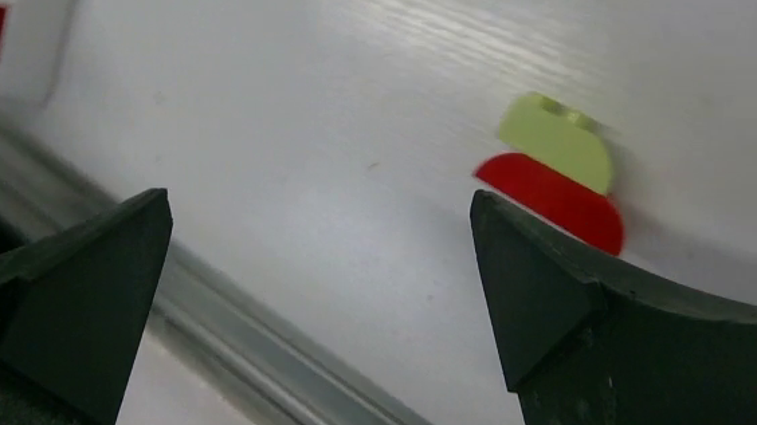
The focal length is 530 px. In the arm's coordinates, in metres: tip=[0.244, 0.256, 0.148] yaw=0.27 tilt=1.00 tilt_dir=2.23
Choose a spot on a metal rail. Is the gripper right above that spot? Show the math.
Metal rail: pixel (314, 393)
Spot straight below the gripper: (461, 180)
Error right in the image ~ -0.093 m
Error up in the image ~ -0.130 m
Image right, in the arm's axes = (cos(yaw), sin(yaw)) = (cos(0.27), sin(0.27)) = (0.964, 0.267)
Image up, in the arm's axes = (-sin(yaw), cos(yaw)) = (-0.267, 0.964)
Move = error right * image right + error up * image up = -0.093 * (0.964, 0.267) + (-0.130) * (-0.267, 0.964) = (-0.055, -0.150) m
Goal = tip + move = (0.244, 0.256) + (-0.055, -0.150) = (0.189, 0.106) m
Length of the move = sqrt((-0.055)**2 + (-0.150)**2) = 0.160 m
Lined up (within 0.02 m)? 0.160 >= 0.02, so no
